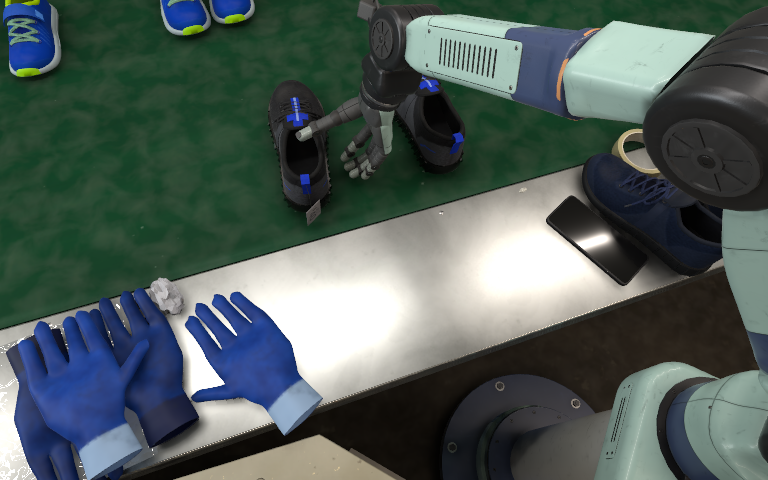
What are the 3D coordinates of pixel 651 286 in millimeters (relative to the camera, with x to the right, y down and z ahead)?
(419, 73, 788)

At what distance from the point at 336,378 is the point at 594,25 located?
34.41 inches

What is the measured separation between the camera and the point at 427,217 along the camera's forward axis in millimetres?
817

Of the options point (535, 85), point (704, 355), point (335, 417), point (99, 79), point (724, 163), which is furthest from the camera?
point (704, 355)

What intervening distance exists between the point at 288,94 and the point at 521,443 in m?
0.952

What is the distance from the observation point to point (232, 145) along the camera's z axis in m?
0.858

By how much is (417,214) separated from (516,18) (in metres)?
0.512

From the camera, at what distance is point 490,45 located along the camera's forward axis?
45.9 centimetres

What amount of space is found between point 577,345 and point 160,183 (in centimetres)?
125.4

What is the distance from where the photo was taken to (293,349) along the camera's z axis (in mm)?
714

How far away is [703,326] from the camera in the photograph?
157.4 centimetres

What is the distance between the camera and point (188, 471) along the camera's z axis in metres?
1.318

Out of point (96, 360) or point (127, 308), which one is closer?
point (96, 360)

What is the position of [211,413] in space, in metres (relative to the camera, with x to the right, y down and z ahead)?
(-0.230, 0.232, 0.671)

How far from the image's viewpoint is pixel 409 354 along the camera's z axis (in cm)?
72.0

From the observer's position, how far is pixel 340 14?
3.299ft

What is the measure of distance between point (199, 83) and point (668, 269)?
2.828 ft

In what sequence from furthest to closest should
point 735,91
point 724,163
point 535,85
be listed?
point 535,85
point 724,163
point 735,91

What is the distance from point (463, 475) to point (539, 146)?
887 mm

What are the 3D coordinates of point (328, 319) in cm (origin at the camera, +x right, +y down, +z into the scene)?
(-8.1, 11.6, 73.5)

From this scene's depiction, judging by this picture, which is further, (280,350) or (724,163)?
(280,350)

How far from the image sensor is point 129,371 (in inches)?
25.60

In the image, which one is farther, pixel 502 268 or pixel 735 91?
pixel 502 268
